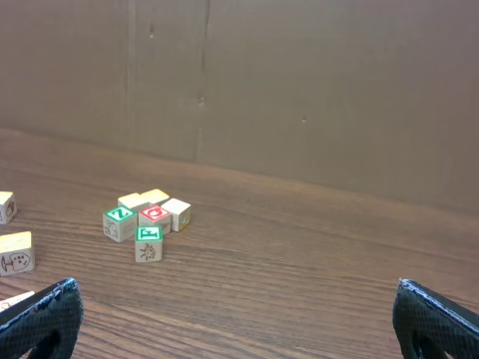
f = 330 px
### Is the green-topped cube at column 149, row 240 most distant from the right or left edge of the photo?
Right

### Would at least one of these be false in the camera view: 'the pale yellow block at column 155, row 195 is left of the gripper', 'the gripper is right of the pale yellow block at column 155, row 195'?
No

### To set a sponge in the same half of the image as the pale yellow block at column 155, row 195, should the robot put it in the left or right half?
Left

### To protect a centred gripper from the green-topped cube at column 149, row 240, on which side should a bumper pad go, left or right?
Left

